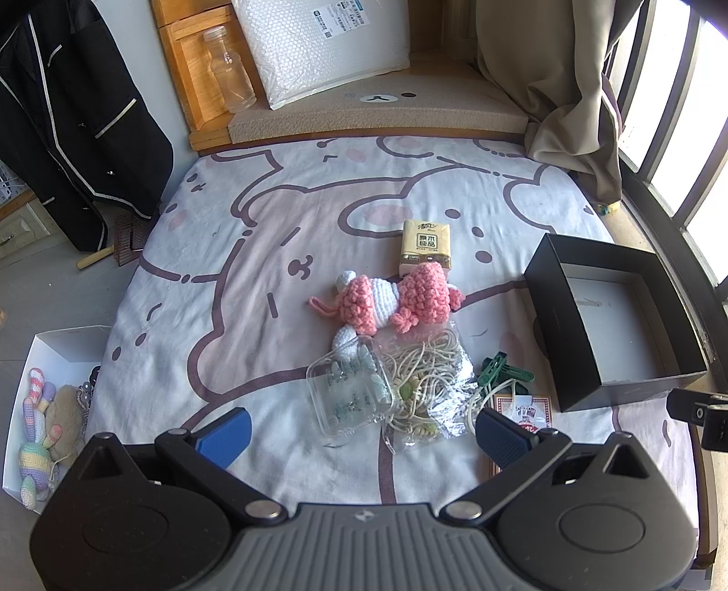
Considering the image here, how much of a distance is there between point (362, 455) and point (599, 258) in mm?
354

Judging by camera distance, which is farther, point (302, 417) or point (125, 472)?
point (302, 417)

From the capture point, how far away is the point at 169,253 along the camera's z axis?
0.412 m

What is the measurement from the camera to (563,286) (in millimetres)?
283

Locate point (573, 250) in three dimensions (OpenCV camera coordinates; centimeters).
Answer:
(24.2, -9.4, 33.0)

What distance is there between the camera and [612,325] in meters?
0.333

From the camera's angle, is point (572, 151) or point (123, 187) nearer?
point (572, 151)

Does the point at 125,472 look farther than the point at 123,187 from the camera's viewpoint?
No

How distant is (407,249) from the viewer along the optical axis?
0.354 meters

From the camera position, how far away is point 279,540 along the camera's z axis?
0.171ft

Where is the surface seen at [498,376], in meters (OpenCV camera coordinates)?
(0.123, 0.040, 0.290)

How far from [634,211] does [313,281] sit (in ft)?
2.100

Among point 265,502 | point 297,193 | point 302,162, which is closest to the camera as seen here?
point 265,502

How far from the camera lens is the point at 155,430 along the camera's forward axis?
11.28 inches

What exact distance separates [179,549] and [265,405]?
0.263 m

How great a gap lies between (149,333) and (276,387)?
179 mm

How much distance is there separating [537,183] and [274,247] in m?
0.433

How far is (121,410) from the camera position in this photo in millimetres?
297

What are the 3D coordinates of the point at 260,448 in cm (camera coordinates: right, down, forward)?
(-9.1, 10.4, 27.9)

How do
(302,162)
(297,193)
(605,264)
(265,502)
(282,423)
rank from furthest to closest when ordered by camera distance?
1. (302,162)
2. (297,193)
3. (605,264)
4. (282,423)
5. (265,502)

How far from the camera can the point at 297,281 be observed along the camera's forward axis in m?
0.371

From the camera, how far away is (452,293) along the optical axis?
0.334m

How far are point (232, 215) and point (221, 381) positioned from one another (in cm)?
25.1
